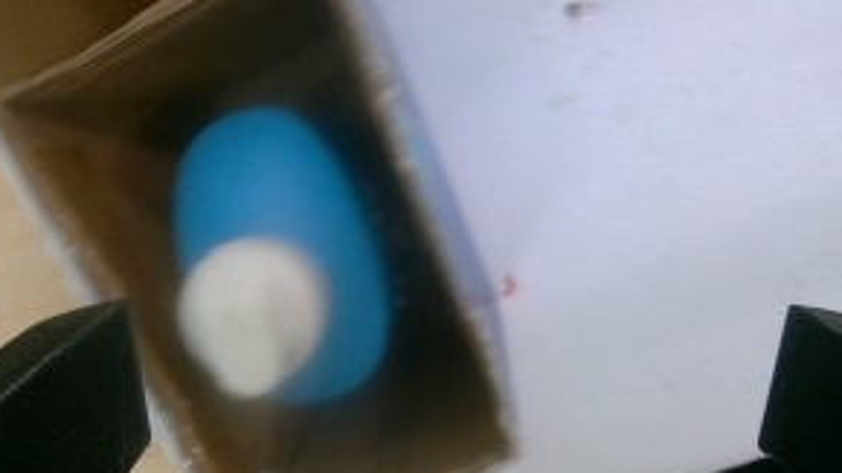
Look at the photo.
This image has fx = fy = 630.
[request] Would the horizontal pixel coordinate of the centre be larger than that of the box near <117, 47>?
1) yes
2) no
[reply] 1
[request] For the slowest grab of the box near <117, 47>, should the gripper parked at the right or left edge of the picture be used?
1) left
2) right
[reply] 2
